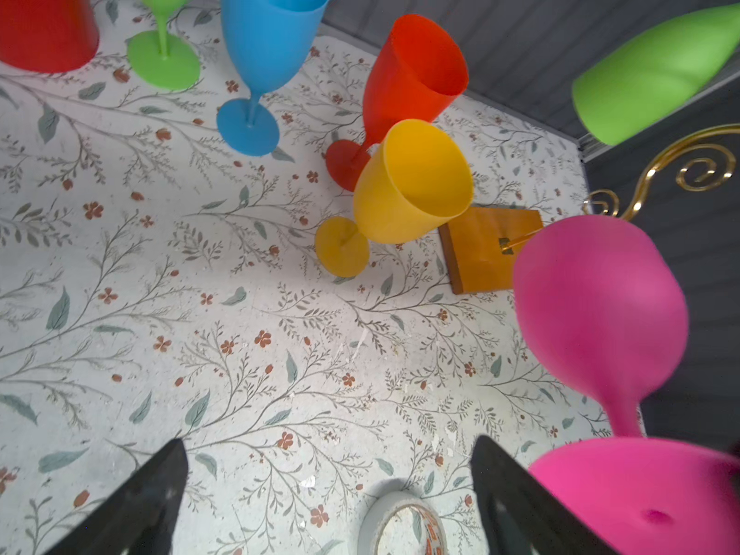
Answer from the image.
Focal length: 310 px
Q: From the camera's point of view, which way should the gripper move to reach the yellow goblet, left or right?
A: Right.
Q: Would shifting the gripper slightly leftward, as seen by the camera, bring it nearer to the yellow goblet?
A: No.
